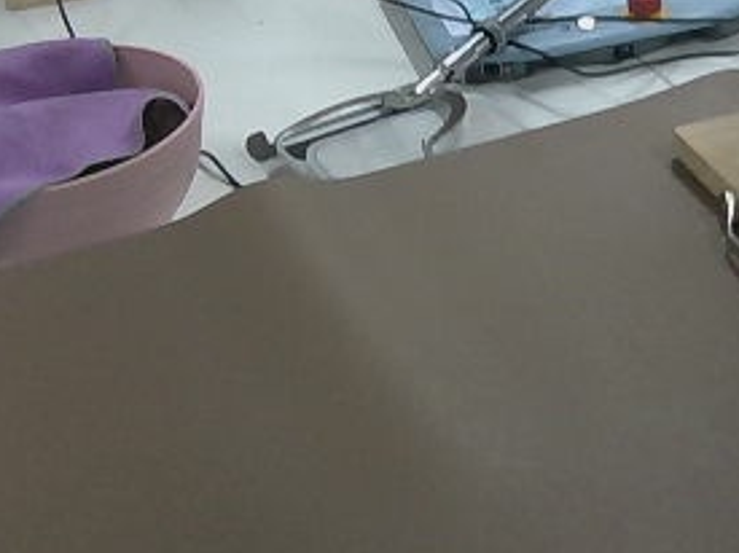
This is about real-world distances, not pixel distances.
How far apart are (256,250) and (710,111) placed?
0.25 meters

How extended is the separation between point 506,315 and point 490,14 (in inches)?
19.87

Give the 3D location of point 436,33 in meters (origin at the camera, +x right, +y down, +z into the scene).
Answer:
(0.049, -0.181, 0.918)

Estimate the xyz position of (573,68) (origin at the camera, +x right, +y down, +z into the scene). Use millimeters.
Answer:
(147, -150, 884)

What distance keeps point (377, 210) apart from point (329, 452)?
13.0 centimetres

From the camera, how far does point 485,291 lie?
0.48 metres

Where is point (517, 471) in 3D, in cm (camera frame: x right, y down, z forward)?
(4.8, 6.3, 41.1)

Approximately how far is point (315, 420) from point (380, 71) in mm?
517

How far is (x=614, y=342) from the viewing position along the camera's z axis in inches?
17.95

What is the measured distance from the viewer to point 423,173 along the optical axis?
0.55 m

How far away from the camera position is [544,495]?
1.322 feet

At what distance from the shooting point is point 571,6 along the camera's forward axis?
0.91 metres

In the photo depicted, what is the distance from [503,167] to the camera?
551 mm

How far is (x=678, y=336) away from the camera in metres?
0.46

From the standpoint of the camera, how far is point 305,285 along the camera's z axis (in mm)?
483

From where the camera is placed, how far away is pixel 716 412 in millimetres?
426
